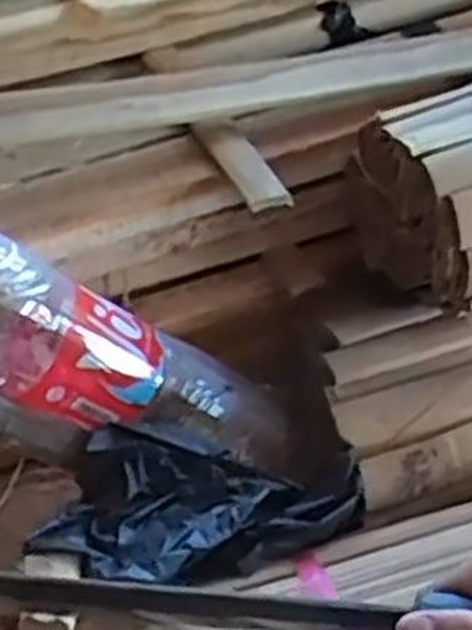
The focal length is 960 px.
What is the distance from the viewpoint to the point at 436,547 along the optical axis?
52.6 centimetres

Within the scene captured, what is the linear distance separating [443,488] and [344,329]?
0.413 ft

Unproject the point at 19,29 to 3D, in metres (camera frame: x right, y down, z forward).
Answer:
(-0.145, -0.188, 0.694)

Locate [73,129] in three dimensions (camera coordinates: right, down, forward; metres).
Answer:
(-0.101, -0.114, 0.636)

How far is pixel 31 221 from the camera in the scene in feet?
2.034

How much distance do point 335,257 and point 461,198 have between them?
155 mm

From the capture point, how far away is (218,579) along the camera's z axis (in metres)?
0.536

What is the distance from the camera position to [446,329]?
2.063ft

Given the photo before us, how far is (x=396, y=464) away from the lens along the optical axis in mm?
583

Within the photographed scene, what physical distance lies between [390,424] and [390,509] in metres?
0.053

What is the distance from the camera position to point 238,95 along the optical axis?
67.7cm

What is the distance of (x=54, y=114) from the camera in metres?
0.629

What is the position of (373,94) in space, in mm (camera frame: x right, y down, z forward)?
(94, -147, 684)

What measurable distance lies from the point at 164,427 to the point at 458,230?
0.212 meters

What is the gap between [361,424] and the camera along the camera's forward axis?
0.595 meters

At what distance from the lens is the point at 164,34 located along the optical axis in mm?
734
